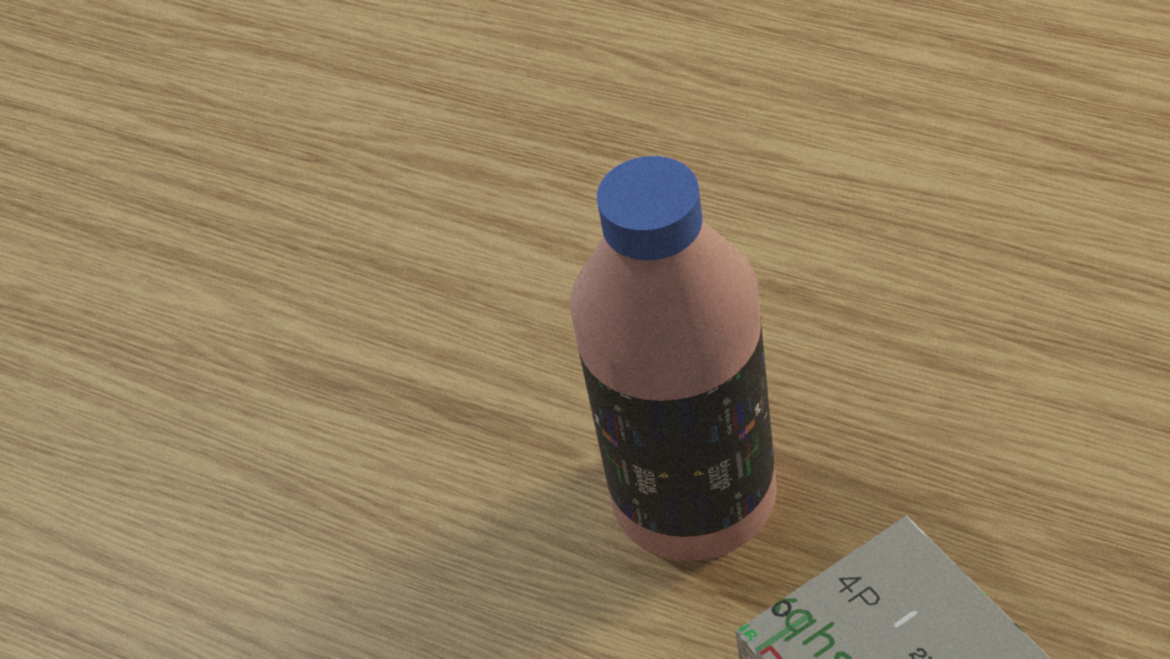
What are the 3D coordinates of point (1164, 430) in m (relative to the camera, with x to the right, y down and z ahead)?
(0.202, 0.035, 0.635)

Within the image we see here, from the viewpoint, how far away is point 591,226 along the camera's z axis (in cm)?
73.5

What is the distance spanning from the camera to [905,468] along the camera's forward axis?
639mm

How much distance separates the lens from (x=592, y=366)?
1.854 feet

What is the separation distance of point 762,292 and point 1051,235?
113 mm

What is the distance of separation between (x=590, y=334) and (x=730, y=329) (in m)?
0.04

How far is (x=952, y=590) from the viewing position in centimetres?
51.3

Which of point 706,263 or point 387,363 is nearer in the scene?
point 706,263

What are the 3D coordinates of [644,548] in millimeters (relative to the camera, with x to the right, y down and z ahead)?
(21, 76, 631)

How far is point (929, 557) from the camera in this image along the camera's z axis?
20.50 inches

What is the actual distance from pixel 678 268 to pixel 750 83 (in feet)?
0.85

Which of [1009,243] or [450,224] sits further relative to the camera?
[450,224]

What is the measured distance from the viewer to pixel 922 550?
52.2cm

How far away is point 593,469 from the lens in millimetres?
657

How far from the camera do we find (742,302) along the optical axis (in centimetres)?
55.3

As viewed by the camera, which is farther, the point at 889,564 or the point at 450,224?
the point at 450,224

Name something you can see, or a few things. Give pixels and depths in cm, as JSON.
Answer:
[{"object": "bottle", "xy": [674, 367], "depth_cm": 54.6}]

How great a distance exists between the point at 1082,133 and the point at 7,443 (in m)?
0.44
